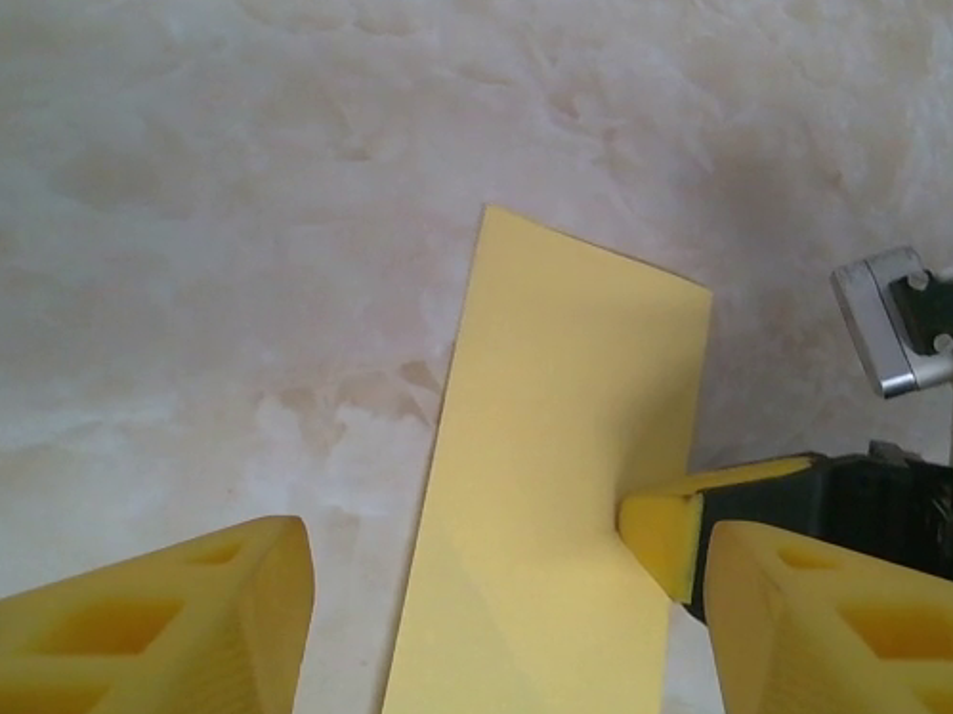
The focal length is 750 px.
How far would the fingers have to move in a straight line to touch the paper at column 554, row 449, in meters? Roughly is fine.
0.16 metres
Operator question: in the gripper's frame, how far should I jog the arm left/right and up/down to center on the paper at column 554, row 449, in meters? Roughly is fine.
right 0.02 metres and down 0.09 metres
